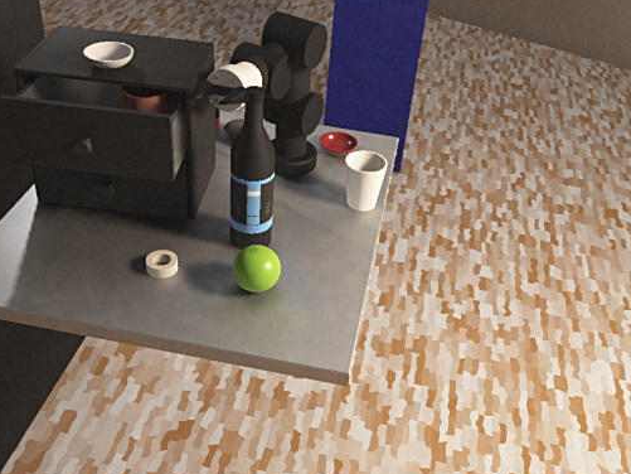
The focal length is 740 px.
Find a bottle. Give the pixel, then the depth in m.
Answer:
(252, 177), 1.245 m

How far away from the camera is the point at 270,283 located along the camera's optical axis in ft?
4.021

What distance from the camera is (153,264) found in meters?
1.265

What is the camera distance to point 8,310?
1186mm

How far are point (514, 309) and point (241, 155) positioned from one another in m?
1.601

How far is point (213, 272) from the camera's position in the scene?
128.7 cm

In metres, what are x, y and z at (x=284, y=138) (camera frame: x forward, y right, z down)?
(1.517, -0.064, -0.202)

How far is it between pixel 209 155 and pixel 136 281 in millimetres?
341

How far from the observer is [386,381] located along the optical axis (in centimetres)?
225.3

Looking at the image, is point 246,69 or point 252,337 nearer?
point 252,337

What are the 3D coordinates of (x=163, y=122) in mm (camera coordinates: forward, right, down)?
(1183, -242, -181)

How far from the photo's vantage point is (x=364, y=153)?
4.800 feet

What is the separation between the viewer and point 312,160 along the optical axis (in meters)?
1.549

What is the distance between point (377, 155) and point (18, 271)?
688 mm

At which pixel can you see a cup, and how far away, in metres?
[364, 182], 1.416 metres

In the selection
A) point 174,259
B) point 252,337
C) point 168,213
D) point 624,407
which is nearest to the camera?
point 252,337

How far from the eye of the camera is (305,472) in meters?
1.980

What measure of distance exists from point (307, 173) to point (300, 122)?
0.132m

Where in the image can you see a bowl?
(338, 143)

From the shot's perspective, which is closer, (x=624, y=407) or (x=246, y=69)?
(x=246, y=69)
